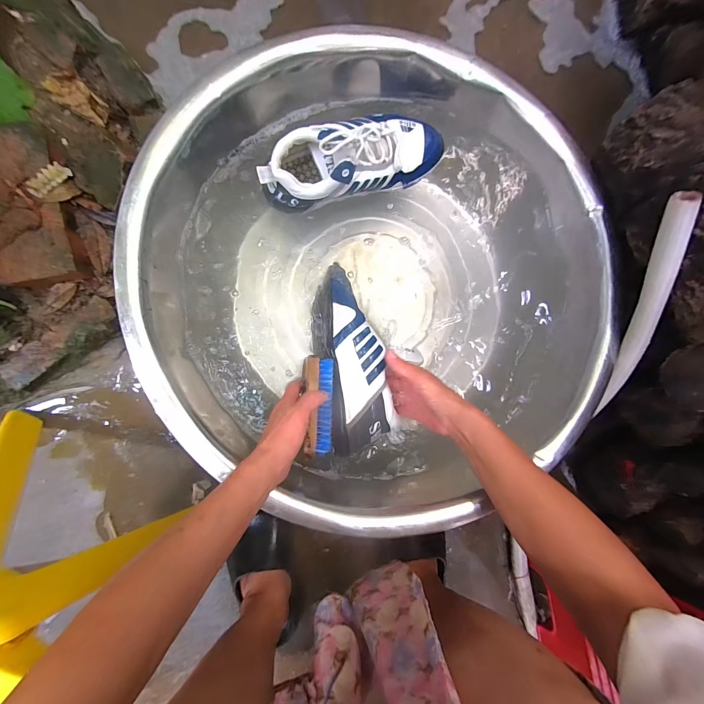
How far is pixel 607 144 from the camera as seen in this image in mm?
414

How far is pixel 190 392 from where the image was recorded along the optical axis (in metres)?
0.383

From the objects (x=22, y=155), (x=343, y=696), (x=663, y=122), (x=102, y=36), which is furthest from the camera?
(x=102, y=36)

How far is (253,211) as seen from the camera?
1.571 feet

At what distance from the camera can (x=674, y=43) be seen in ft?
1.830

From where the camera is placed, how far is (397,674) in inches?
10.52

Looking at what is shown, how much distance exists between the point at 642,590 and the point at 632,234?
400mm

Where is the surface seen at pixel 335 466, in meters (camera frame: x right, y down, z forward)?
(-0.024, 0.162, 0.442)

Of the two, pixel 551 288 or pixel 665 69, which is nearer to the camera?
pixel 551 288

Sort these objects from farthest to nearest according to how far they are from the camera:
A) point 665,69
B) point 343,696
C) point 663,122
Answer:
point 665,69, point 663,122, point 343,696

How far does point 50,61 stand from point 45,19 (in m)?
0.054

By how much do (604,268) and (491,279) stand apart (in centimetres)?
15.3

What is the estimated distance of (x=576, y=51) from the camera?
2.040 feet

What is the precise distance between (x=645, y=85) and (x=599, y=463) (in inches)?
29.08

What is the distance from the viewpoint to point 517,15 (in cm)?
60.8

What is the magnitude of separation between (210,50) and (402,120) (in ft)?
1.242

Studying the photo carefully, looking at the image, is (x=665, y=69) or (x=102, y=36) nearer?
(x=102, y=36)

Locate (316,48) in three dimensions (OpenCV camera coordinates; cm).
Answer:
(-4.7, -39.6, 40.7)

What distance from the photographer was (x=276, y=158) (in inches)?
15.27

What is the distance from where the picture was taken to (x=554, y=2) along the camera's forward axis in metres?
0.618

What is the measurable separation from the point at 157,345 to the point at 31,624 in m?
0.264

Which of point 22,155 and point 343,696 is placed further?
point 22,155

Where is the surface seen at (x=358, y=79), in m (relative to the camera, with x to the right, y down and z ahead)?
(0.011, -0.427, 0.488)
